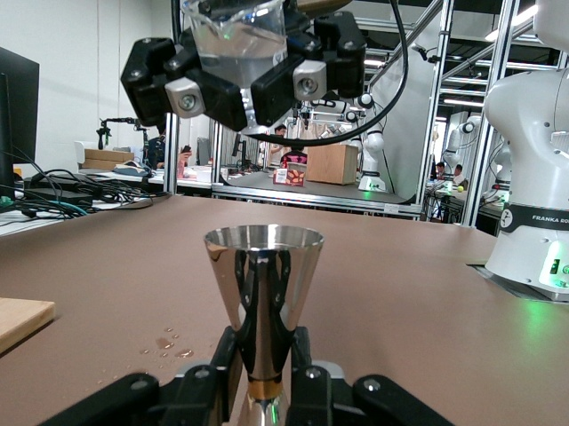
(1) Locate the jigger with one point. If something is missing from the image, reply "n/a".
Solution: (264, 303)
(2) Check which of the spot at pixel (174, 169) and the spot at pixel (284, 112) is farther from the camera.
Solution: The spot at pixel (174, 169).
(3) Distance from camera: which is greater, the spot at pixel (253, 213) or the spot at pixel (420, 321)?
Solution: The spot at pixel (253, 213).
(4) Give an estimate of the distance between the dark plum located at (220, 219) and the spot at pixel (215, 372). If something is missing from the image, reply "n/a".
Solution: n/a
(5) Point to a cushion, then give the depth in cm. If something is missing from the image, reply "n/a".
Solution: n/a
